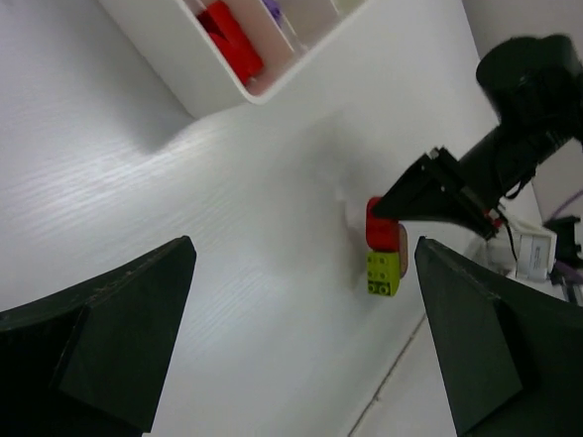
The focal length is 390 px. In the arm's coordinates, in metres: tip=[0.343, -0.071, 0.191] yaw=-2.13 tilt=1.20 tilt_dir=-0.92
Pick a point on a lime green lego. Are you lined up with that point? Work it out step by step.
Lime green lego: at (384, 266)
Spot straight below the gripper: (141, 262)
Offset right in the picture ~ 0.243 m
Offset up in the picture ~ -0.001 m
Picture right, in the arm's axes = (cos(yaw), sin(yaw)) = (cos(-2.13), sin(-2.13)) = (-0.531, -0.848)
Picture up, in the arm's axes = (-sin(yaw), cos(yaw)) = (0.848, -0.531)
Move = offset right * picture right + offset up * picture up = 0.243 * (-0.531, -0.848) + (-0.001) * (0.848, -0.531) = (-0.130, -0.206) m
Goal = tip + move = (0.343, -0.071) + (-0.130, -0.206) = (0.213, -0.277) m
Distance to move = sqrt((-0.130)**2 + (-0.206)**2) = 0.244 m
Lined up (within 0.02 m)? 0.244 >= 0.02, so no
